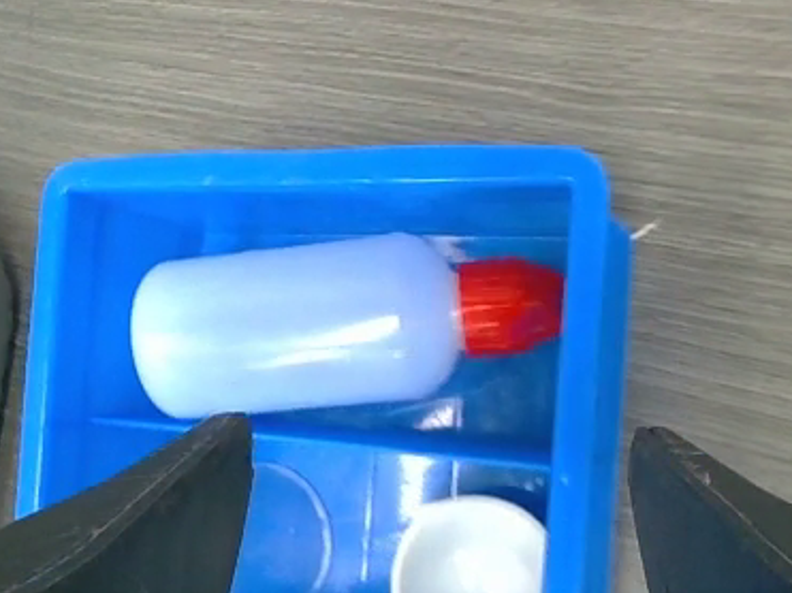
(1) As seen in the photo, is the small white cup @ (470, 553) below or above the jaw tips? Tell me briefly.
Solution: In the photo, the small white cup @ (470, 553) is below the jaw tips.
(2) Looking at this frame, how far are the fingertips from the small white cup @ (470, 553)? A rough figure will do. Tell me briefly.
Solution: approx 16 cm
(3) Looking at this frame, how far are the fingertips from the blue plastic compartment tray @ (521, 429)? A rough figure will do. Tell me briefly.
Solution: approx 17 cm
